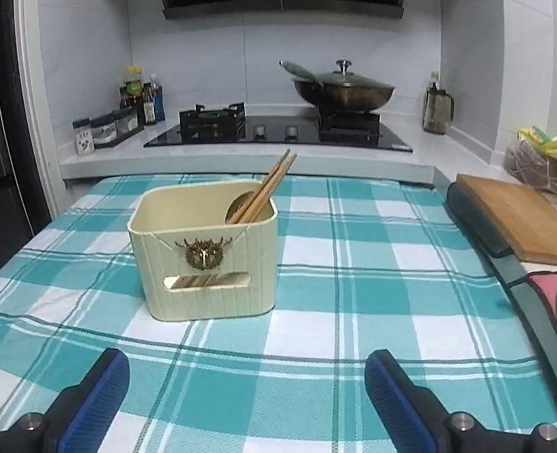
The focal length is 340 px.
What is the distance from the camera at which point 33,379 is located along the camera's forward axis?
10.80 inches

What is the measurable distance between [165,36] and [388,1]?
87.2cm

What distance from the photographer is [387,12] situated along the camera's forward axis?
3.370ft

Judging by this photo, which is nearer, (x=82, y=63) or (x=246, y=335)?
(x=246, y=335)

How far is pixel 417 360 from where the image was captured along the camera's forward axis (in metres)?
0.33

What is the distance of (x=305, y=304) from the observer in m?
0.41

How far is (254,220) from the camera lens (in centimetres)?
40.0

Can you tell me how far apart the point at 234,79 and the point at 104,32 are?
548 mm

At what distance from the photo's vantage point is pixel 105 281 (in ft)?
1.44

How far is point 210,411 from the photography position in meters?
0.27

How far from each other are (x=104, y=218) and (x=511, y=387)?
744 millimetres

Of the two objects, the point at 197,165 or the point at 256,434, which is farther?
the point at 197,165

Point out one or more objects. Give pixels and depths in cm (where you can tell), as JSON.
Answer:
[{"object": "chopsticks", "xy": [264, 194], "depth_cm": 39.8}, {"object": "spoon", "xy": [237, 206]}, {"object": "lidded wok", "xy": [345, 91], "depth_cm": 87.4}, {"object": "wooden cutting board", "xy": [530, 219], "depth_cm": 47.0}, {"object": "holder", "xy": [203, 252], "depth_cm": 33.6}, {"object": "gas hob", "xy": [278, 132], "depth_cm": 96.4}]

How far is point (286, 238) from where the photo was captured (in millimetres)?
552

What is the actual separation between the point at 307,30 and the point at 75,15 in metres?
0.83

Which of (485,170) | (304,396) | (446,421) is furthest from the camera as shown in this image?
(485,170)

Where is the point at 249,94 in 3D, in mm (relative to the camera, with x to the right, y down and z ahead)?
(-106, -532, 1270)

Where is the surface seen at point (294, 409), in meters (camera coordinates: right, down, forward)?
(0.018, 0.169, 0.279)
